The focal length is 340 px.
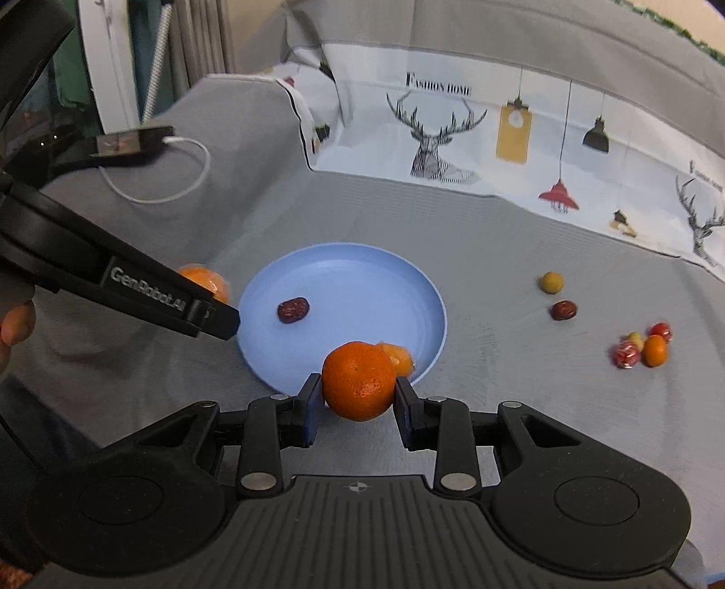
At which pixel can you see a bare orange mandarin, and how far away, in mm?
[359, 381], 129 mm

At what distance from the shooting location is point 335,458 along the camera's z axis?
24.6 centimetres

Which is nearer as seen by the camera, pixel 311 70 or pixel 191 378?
pixel 191 378

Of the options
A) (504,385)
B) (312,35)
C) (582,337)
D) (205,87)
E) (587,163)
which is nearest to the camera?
(504,385)

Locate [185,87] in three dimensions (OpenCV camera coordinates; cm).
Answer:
(-48.1, -59.5, 70.0)

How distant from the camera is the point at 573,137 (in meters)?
0.48

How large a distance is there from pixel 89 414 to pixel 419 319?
334mm

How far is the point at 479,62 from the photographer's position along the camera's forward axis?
1.597 ft

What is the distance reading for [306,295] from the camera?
0.35 meters

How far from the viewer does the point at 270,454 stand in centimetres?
6.8

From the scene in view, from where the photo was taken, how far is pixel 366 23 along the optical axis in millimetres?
496

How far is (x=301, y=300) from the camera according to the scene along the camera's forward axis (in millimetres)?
330

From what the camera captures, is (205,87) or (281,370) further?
(205,87)

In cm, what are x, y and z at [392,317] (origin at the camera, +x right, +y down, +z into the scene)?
(3.1, 1.3, 33.7)

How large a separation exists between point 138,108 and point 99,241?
1.02 m

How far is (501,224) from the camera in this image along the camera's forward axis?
0.46m

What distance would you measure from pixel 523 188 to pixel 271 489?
0.61 metres

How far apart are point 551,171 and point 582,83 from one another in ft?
0.65
